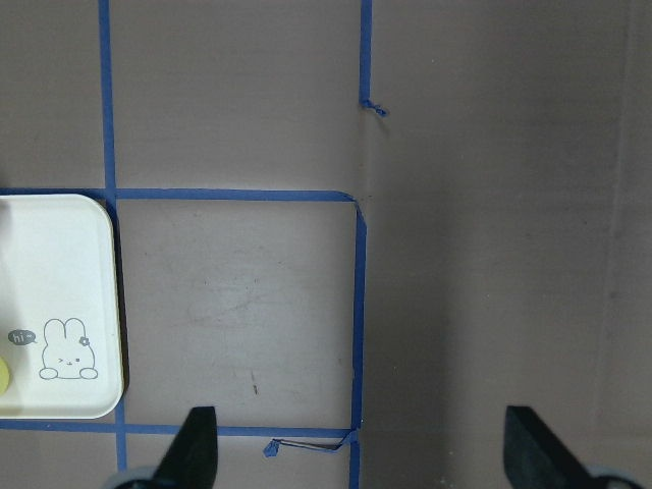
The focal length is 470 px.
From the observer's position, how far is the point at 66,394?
18.87 inches

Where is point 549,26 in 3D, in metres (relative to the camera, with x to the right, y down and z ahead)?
(0.201, -0.199, 0.428)

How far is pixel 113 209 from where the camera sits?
0.456 meters

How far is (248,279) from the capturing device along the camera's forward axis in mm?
463

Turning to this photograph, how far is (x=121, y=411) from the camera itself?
482mm

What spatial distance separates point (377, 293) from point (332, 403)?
122 mm

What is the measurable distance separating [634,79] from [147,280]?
1.629 feet

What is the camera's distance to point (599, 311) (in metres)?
0.460

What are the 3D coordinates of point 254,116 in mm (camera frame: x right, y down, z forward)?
(-70, -122, 442)

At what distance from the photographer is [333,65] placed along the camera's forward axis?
1.428 ft

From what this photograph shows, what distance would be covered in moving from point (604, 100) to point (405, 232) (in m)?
0.219

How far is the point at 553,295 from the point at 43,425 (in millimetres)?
531

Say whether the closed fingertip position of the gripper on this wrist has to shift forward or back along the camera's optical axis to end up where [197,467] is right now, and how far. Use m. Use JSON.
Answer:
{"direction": "back", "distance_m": 0.037}

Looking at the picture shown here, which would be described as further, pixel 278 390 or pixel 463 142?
pixel 278 390

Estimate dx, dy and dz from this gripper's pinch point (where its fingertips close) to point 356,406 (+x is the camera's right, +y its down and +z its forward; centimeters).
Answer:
(1.5, 10.5, 31.7)

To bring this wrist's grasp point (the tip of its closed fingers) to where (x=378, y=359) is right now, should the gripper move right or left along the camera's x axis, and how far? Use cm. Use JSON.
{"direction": "right", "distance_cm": 3.7}

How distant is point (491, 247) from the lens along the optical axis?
0.454 metres

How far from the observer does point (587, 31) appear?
427 mm

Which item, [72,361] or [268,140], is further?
[72,361]

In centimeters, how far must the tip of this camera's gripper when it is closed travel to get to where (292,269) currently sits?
30.6

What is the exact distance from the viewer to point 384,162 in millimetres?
445

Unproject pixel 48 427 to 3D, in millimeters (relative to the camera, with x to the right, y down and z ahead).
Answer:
(-289, 187, 486)

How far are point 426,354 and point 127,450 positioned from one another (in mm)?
323

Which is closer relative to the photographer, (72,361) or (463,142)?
(463,142)

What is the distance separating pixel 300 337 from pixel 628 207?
1.110ft
